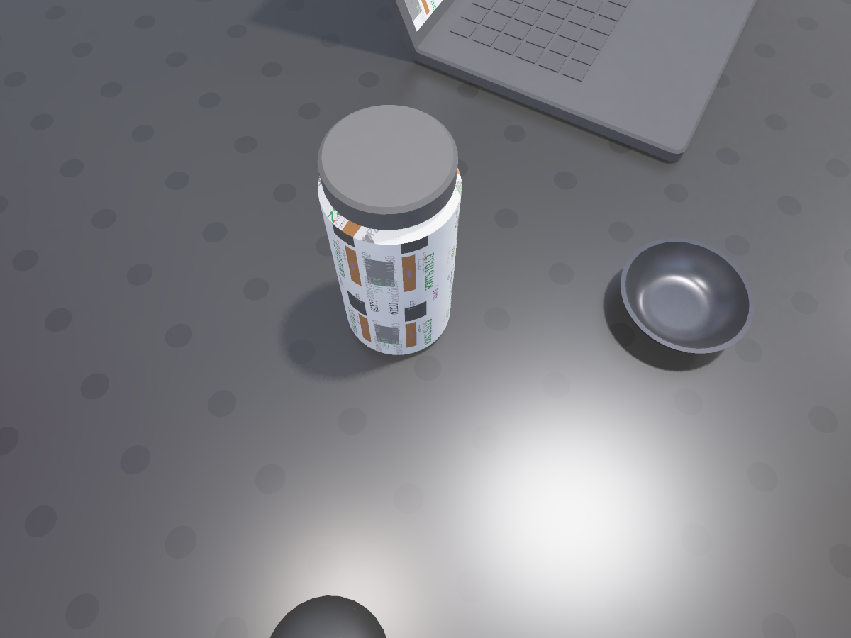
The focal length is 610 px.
**Question:** Which sits further from the lens, the point at (x=672, y=13) or the jar at (x=392, y=223)?
**Answer:** point at (x=672, y=13)

**Question:** Please report the distance between the lens and the point at (x=650, y=24). (in meters)
**Answer:** 0.49

**Question:** please estimate depth for the point at (x=79, y=133)
(in meters)
**Answer:** 0.45

**Question:** I need to know: is the point at (x=283, y=234) nearer the camera than the point at (x=267, y=632) is? Yes or no?
**Answer:** No.

**Question:** Report the point-to-point distance between the jar at (x=392, y=223) and the point at (x=582, y=114). (in meters)
**Answer:** 0.26

**Question:** Please verify whether the lens is less than 0.6 metres from the point at (x=582, y=114). Yes or no?
**Answer:** Yes.

**Question:** How much distance separates the camera from the point at (x=115, y=356) (meters)?
**Answer:** 0.37

